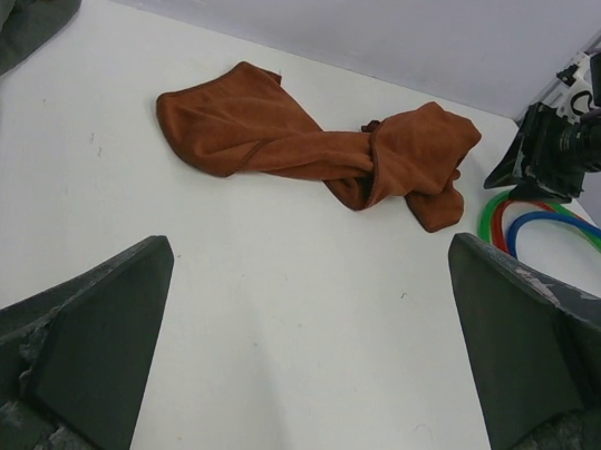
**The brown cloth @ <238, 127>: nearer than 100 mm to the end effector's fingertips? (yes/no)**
no

